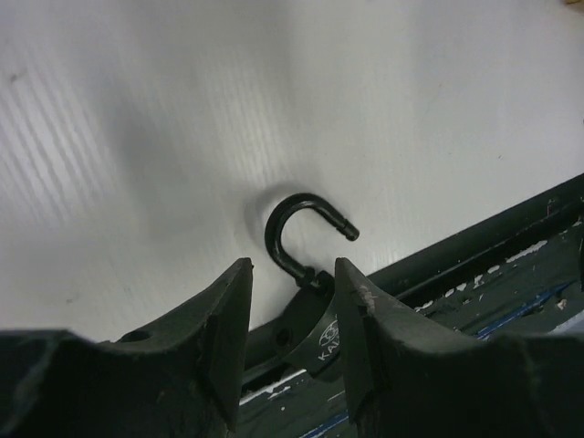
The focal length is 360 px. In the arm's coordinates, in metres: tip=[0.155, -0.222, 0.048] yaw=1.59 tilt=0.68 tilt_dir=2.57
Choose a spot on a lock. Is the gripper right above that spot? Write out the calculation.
Lock: pixel (305, 335)
Spot straight below the gripper: (269, 242)
Error right in the image ≈ 0.016 m
Error up in the image ≈ -0.054 m
Image right, in the arm's axes = (cos(yaw), sin(yaw)) = (cos(1.59), sin(1.59)) = (-0.019, 1.000)
Image up, in the arm's axes = (-sin(yaw), cos(yaw)) = (-1.000, -0.019)
Move = error right · image right + error up · image up = 0.016 · (-0.019, 1.000) + (-0.054) · (-1.000, -0.019) = (0.054, 0.017) m
Goal = tip + move = (0.155, -0.222) + (0.054, 0.017) = (0.209, -0.205) m
Length of the move = √(0.054² + 0.017²) = 0.057 m
Lined up (within 0.02 m)? 0.057 ≥ 0.02, so no
